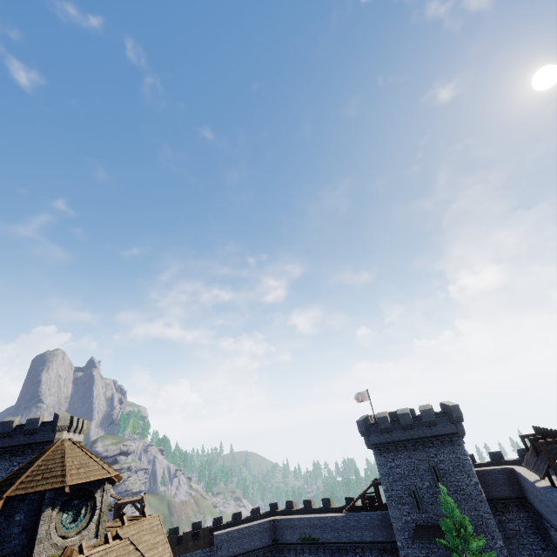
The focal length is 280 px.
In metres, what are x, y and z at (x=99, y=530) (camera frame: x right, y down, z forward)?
(-9.54, 13.44, 14.85)

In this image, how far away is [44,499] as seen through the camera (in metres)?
13.4

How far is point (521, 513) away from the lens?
94.0ft

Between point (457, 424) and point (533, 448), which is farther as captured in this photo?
point (457, 424)

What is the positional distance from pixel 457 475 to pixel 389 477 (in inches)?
277

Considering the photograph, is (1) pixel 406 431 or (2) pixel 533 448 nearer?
(2) pixel 533 448

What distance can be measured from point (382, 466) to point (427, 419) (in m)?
7.85

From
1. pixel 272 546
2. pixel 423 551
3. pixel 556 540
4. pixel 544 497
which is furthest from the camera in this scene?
pixel 272 546

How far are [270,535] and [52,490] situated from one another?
36.0 metres

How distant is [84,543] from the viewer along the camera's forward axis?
1275 centimetres

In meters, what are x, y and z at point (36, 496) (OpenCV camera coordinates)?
(-11.65, 10.52, 13.44)

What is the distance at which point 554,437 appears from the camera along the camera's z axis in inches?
830

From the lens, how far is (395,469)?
32375 millimetres

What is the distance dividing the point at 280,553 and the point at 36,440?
34283mm

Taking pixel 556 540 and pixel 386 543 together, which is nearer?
pixel 556 540

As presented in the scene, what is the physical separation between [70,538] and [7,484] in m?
4.20

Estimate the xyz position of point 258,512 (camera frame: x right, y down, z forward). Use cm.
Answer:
(-311, 3553, 4234)

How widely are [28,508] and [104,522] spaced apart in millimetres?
3890

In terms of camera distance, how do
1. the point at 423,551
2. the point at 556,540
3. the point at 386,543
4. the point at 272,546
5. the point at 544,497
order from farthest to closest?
the point at 272,546
the point at 386,543
the point at 423,551
the point at 556,540
the point at 544,497

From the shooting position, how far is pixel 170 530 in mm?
38406

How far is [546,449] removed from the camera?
66.6 feet

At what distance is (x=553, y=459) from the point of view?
65.7 feet

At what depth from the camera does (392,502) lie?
103 ft
